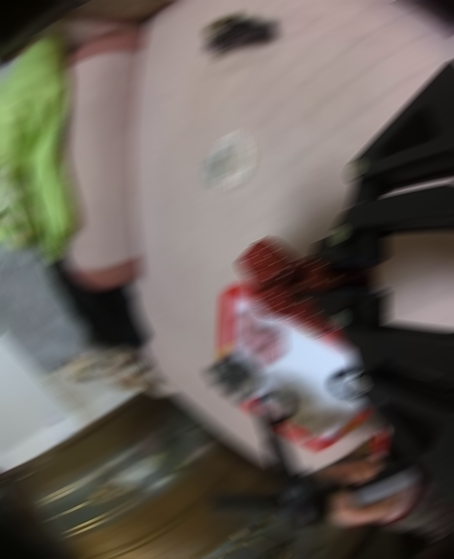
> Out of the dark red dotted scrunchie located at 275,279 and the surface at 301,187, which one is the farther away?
the surface at 301,187
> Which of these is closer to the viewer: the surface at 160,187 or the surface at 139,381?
the surface at 160,187
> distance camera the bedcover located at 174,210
36.7 cm
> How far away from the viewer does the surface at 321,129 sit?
16.7 cm
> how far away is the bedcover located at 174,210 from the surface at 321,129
28.7 cm
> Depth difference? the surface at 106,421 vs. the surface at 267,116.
69.2 cm
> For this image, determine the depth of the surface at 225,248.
32.0 cm
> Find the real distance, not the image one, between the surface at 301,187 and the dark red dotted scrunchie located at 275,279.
14.1 cm
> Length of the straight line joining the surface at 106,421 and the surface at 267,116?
148.3 cm
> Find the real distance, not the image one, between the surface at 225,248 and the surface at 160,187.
19.7 cm
